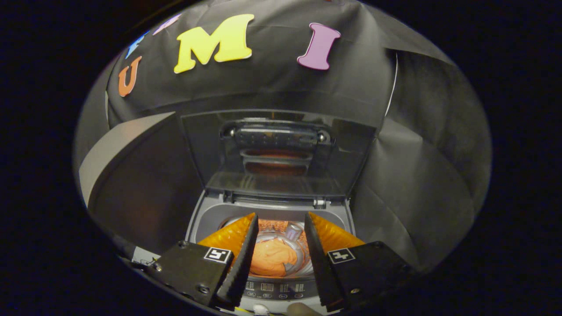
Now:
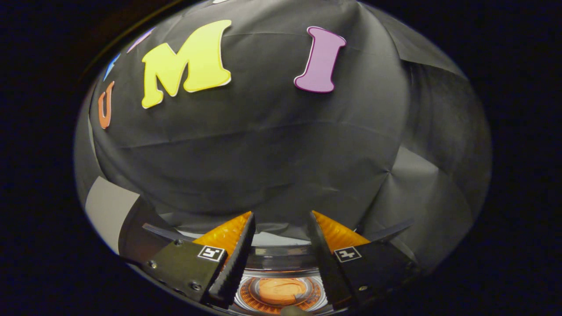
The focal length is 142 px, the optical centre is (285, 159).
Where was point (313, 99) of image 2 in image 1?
[312, 74]
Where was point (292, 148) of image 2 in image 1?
[293, 109]
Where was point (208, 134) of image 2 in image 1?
[227, 94]
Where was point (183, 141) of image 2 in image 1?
[204, 100]
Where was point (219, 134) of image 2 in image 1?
[236, 94]
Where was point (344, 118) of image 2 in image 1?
[336, 89]
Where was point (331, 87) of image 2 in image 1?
[326, 67]
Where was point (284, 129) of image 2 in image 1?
[288, 93]
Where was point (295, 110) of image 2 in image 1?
[297, 80]
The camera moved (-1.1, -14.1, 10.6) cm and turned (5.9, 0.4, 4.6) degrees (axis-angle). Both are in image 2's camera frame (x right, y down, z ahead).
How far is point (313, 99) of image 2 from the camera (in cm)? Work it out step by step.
In image 1: (312, 74)
Lens distortion: too large to triangulate
Estimated depth ~ 39.1 cm
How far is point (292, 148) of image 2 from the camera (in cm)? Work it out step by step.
In image 1: (293, 109)
Lens distortion: too large to triangulate
Estimated depth ~ 47.3 cm
